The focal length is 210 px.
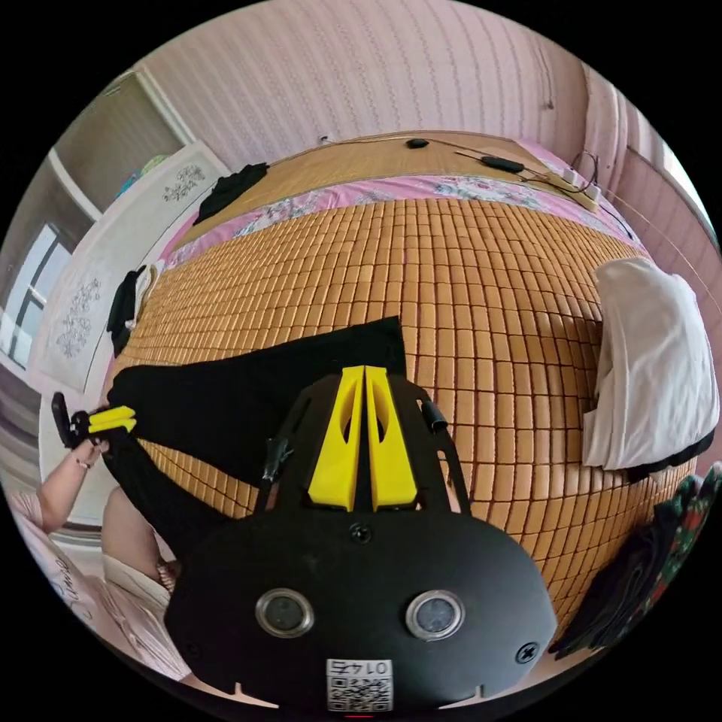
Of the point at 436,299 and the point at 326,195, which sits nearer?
the point at 436,299

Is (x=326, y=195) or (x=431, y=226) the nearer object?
(x=431, y=226)

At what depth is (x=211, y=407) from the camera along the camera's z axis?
318 mm

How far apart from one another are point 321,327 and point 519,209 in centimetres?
55.5

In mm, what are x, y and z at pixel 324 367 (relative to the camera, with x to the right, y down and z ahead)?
(-49, -2, 298)

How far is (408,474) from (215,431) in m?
0.35

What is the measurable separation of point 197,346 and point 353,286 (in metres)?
0.38

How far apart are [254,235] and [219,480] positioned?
2.219 feet

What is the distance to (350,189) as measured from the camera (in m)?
0.52

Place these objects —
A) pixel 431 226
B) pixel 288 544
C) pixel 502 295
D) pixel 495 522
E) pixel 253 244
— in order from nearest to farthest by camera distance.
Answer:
1. pixel 288 544
2. pixel 495 522
3. pixel 502 295
4. pixel 431 226
5. pixel 253 244

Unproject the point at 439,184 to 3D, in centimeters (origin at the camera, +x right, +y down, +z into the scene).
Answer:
(22.3, -51.1, 43.4)

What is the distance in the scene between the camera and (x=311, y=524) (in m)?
0.05

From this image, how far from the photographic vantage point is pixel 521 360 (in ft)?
0.77

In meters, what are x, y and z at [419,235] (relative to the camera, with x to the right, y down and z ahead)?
(0.119, -0.264, 0.363)

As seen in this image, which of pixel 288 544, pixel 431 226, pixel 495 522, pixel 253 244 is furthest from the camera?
pixel 253 244

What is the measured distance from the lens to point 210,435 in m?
0.30

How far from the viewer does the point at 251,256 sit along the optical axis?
49.9 cm

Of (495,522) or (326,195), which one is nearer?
(495,522)

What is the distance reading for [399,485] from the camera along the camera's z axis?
0.201 feet

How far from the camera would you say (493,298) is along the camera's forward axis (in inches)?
10.86

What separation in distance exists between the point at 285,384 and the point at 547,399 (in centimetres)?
36.1

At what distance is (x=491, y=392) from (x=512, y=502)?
0.449 feet

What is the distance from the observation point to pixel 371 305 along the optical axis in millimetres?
323
